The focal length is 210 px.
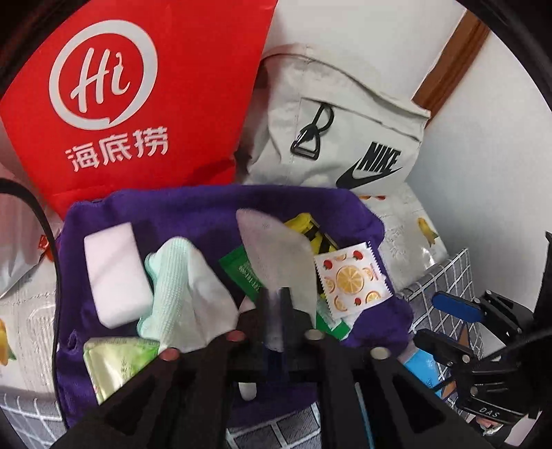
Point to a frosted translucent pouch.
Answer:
[276,249]

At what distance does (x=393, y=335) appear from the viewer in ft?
0.600

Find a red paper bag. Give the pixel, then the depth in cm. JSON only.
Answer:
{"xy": [155, 86], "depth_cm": 9.6}

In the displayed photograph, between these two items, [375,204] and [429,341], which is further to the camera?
[375,204]

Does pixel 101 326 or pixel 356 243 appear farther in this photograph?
pixel 356 243

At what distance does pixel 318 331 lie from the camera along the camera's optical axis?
0.081 meters

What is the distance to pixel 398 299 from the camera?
205 millimetres

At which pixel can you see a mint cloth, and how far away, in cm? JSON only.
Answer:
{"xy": [173, 276], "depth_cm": 12.1}

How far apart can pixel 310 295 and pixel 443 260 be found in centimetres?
34.4

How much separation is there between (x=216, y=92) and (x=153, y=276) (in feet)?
0.470

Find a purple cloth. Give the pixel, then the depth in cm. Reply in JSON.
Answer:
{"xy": [214, 207], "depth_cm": 21.1}

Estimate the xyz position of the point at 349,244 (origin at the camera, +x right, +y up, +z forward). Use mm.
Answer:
(93, -6, 242)

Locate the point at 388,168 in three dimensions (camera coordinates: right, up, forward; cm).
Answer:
(17.0, 10.4, 26.5)

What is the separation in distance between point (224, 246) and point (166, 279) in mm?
91

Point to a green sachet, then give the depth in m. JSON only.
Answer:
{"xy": [242, 273], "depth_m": 0.172}

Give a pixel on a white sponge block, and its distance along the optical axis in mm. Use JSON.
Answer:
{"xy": [117, 273], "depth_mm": 129}

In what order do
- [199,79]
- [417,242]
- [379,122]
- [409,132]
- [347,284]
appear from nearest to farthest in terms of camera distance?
[199,79] < [347,284] < [379,122] < [409,132] < [417,242]

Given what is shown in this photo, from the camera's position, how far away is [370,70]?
200mm

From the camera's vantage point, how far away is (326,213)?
247mm

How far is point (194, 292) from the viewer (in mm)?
128

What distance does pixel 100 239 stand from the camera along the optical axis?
138 millimetres

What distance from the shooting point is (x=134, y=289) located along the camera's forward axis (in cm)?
12.8

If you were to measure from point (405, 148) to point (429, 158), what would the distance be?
0.294m
